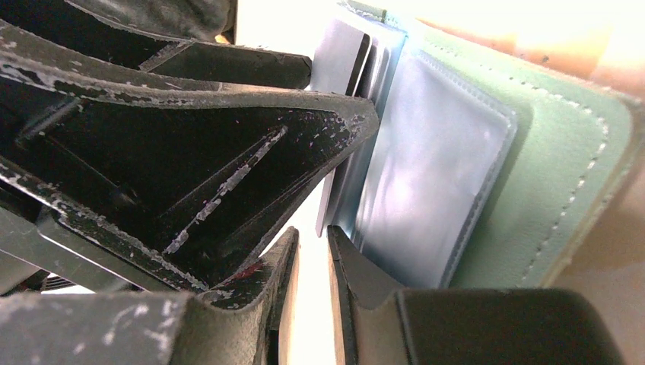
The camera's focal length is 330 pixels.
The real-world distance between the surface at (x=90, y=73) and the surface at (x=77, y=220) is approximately 3 cm.
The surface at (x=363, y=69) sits 12 cm from the camera.
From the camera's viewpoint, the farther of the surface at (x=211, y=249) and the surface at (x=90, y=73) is the surface at (x=211, y=249).
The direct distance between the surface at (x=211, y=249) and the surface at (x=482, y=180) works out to 8 cm.
